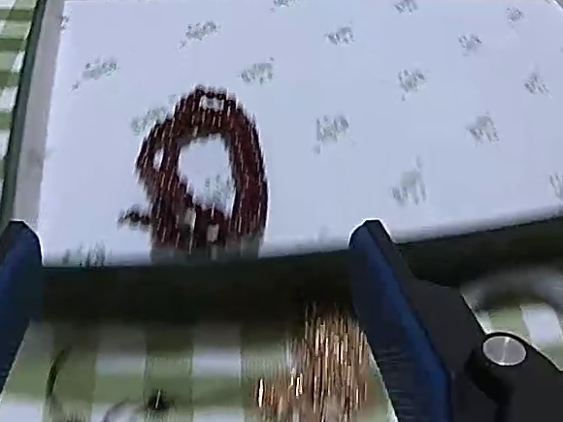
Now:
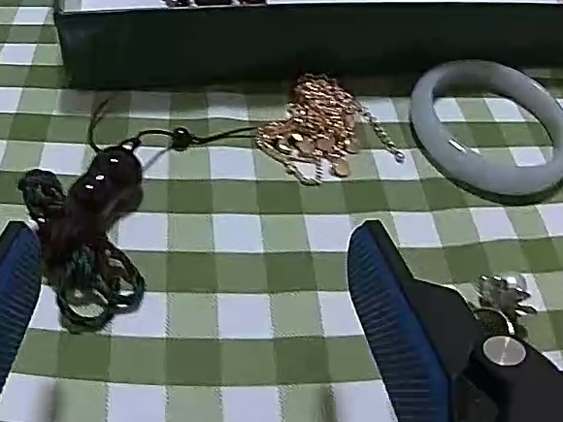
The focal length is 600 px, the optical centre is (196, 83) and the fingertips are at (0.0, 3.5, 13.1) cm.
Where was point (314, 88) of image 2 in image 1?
[322, 334]
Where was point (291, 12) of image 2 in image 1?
[294, 254]
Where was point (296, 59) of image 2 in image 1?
[303, 285]
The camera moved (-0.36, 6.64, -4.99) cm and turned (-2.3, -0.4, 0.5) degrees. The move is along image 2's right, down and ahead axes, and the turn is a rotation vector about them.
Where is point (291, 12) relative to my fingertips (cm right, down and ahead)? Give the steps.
In image 1: (294, 254)
Lens distortion: small
Corrected for the turn = (294, 254) rotated by (2.3, 0.4, -0.5) degrees = (299, 228)
Shift in y = 228 - 12 = 216 px
Pixels from centre = 228 - 83 = 145 px
Depth = (focal length * move down - pixels from centre * move ahead) / shift = (600 * 6.64 - 145 * (-4.99)) / 216 = (3984 - (-723.55)) / 216 = 4707.55 / 216 = 21.8 cm
Right of the camera = (x - centre x) * depth / focal length = (291 - 196) * 21.8 / 600 = 3.5 cm
Down from the camera = (y - centre y) * depth / focal length = (12 - 83) * 21.8 / 600 = -2.6 cm
Offset = (right, down, depth) - fingertips = (3.5, -2.6, 21.8) - (0.0, 3.5, 13.1) = (3.5, -6.1, 8.7) cm
Between the fingers? no
